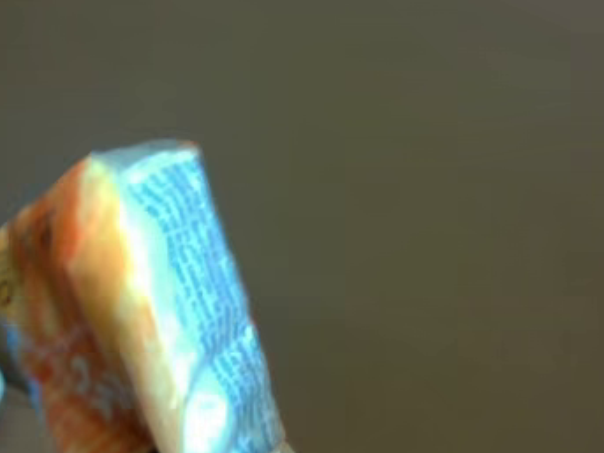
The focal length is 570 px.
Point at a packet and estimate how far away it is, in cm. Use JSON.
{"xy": [104, 277], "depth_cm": 7.8}
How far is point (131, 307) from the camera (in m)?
0.077
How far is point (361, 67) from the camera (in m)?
0.306
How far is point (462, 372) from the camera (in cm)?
40.1
